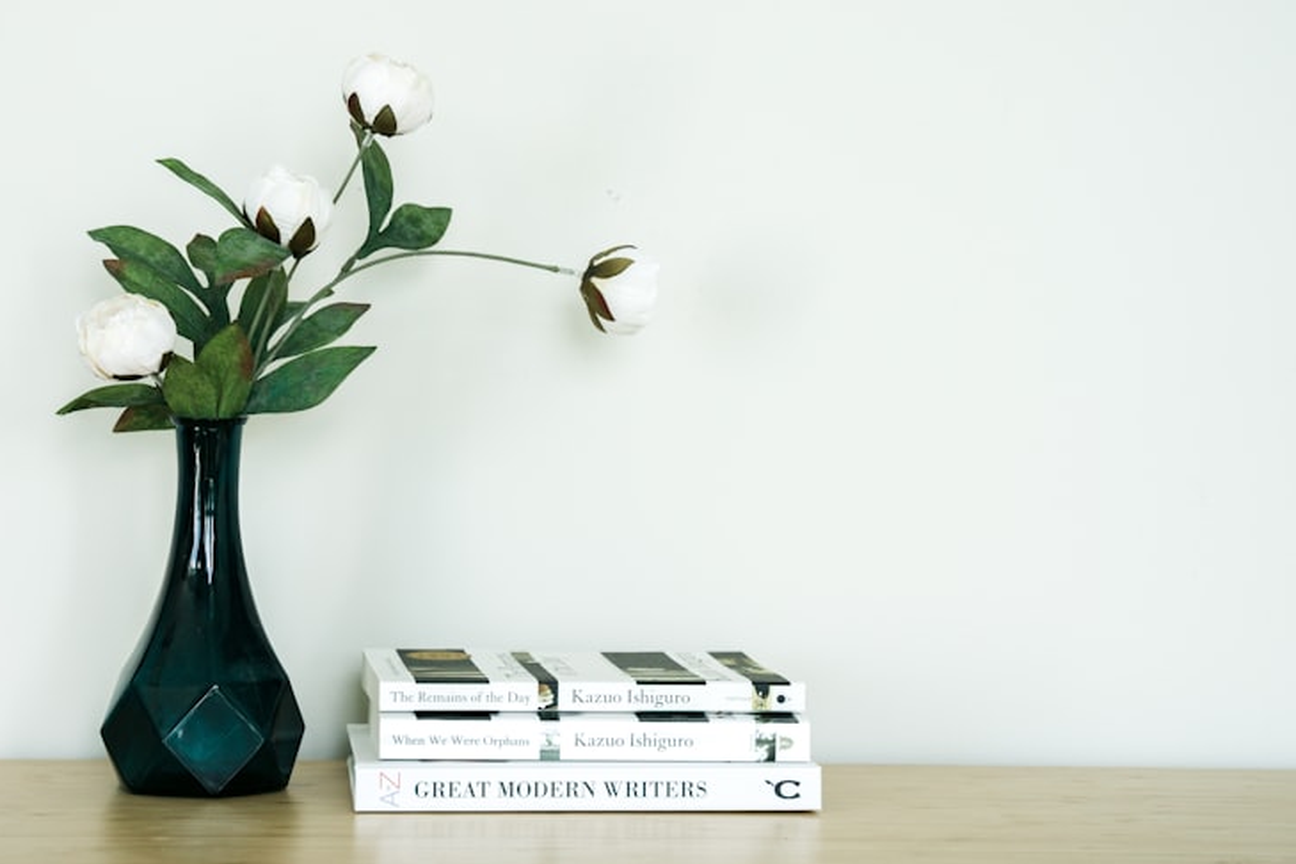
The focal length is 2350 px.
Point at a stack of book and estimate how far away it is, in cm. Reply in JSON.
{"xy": [580, 735], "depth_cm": 101.9}
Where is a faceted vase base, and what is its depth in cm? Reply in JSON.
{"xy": [205, 738], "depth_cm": 102.1}
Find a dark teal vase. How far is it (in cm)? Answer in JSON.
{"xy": [205, 653], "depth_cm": 102.8}
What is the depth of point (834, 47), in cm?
118.2
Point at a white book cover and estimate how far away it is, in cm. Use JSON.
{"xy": [576, 784], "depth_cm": 101.1}
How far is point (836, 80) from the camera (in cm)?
118.1
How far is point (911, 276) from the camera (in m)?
1.179
